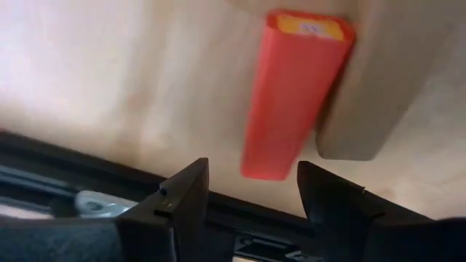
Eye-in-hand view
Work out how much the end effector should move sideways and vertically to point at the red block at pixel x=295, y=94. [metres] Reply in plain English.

0.009 metres right and 0.041 metres up in the gripper's own frame.

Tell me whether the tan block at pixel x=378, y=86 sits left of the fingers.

No

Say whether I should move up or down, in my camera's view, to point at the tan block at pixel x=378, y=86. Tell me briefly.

Up in the wrist-cam view.

